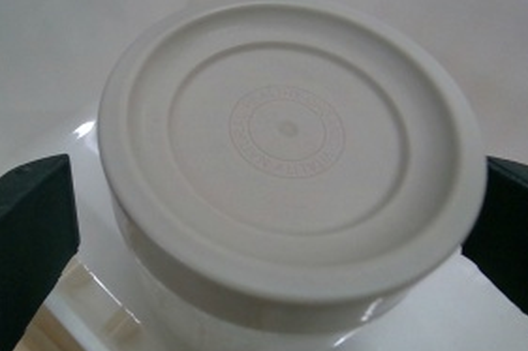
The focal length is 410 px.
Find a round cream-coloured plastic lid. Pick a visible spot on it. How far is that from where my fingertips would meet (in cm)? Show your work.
Where the fingertips would meet: at (264, 177), depth ≈ 11.2 cm
Round cream-coloured plastic lid: at (292, 156), depth ≈ 8.4 cm
Ahead = object depth − fingertip depth = 8.4 − 11.2 = -2.8 cm
Right of the fingertips ≈ 0.3 cm
Down from the fingertips ≈ -0.6 cm
Total distance = √(ahead² + right² + down²) = √((-2.8)² + 0.3² + (-0.6)²) = 2.9 cm
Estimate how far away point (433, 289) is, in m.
0.152
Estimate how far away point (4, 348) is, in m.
0.065
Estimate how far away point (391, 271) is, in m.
0.067
